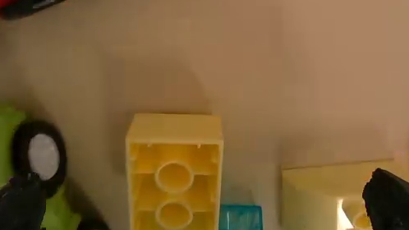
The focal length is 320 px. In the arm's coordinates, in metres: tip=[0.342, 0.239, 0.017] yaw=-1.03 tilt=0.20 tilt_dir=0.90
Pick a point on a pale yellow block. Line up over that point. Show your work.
Pale yellow block: at (330, 211)
Spot straight below the gripper: (202, 160)
Offset right in the picture ≈ 0.049 m
Offset up in the picture ≈ -0.026 m
Picture right, in the arm's axes = (cos(yaw), sin(yaw)) = (cos(-1.03), sin(-1.03)) = (0.515, -0.857)
Picture up, in the arm's axes = (-sin(yaw), cos(yaw)) = (0.857, 0.515)
Move = offset right × picture right + offset up × picture up = 0.049 × (0.515, -0.857) + (-0.026) × (0.857, 0.515) = (0.003, -0.055) m
Target = tip + move = (0.342, 0.239) + (0.003, -0.055) = (0.345, 0.184) m
Length of the move = √(0.003² + (-0.055)²) = 0.055 m
Already lined up (within 0.02 m)? 0.055 ≥ 0.02, so no
